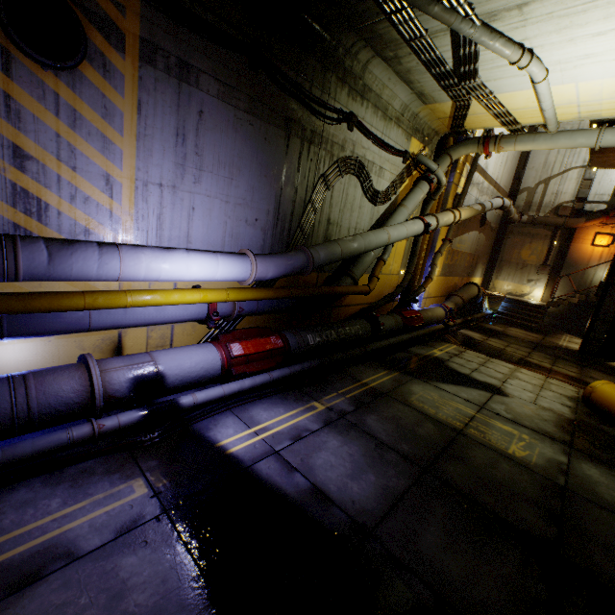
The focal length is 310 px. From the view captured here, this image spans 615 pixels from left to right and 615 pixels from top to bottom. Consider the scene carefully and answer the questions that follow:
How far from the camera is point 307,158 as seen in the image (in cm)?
703

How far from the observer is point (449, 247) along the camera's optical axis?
48.8 ft

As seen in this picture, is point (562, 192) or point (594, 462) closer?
point (594, 462)

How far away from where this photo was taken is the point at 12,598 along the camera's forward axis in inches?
90.0

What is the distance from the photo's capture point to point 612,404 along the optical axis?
21.5ft

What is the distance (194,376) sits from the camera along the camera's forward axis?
4949 millimetres

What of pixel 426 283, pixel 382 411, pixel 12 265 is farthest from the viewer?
pixel 426 283

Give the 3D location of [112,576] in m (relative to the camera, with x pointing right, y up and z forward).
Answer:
(-1.60, -2.20, 2.52)

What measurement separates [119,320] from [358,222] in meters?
6.86

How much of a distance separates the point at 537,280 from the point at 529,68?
16.4m

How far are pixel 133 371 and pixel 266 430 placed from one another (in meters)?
2.10

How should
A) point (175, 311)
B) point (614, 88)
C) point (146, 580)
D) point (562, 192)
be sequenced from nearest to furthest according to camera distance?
1. point (146, 580)
2. point (175, 311)
3. point (614, 88)
4. point (562, 192)

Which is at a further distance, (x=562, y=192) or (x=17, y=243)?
(x=562, y=192)

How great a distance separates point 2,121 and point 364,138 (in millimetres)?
7288

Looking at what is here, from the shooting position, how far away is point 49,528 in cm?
280

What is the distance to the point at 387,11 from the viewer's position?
5586mm

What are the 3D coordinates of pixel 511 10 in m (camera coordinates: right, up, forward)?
(3.48, 5.06, 5.23)

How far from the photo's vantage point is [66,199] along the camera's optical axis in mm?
4195

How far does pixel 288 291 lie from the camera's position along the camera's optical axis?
20.5ft

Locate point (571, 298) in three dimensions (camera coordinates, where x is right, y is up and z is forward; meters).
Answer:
(14.15, 0.49, 16.50)

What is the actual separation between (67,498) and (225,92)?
6.13 m

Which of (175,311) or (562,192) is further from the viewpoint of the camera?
(562,192)

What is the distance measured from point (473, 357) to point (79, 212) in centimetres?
1050
